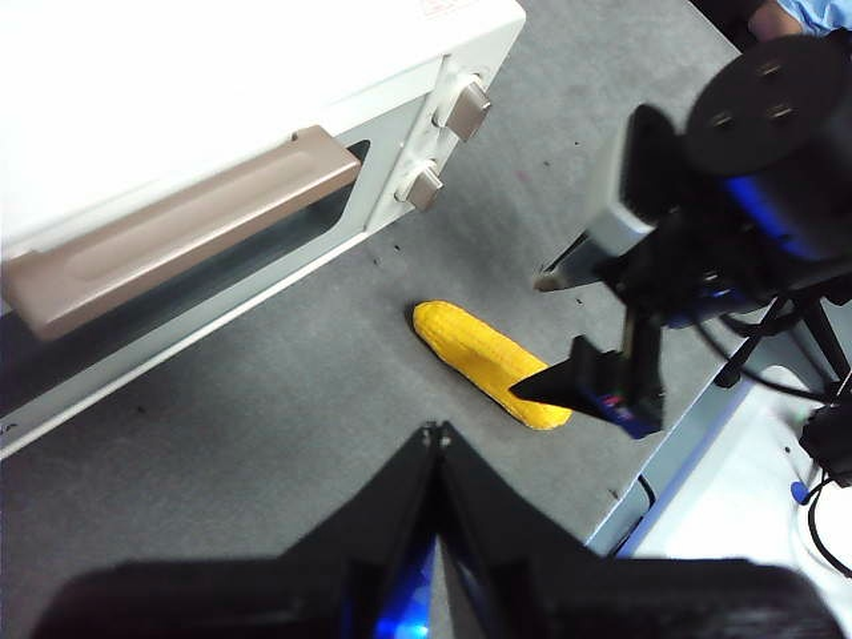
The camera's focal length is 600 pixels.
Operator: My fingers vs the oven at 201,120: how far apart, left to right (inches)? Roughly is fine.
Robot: Estimate: 3 in left.
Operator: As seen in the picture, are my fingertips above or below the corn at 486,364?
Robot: In the picture, the fingertips are below the corn at 486,364.
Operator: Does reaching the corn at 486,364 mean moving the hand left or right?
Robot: Going by the photo, right.
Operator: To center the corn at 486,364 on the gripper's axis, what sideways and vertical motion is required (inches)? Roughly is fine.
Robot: Move 1 in right and 4 in down.
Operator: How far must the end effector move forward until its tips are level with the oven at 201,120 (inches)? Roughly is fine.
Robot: 5 in along the approach axis.
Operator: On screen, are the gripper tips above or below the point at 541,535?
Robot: The gripper tips appear above the point at 541,535 in the picture.
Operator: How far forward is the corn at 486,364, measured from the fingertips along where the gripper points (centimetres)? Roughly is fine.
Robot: Something like 29 cm.
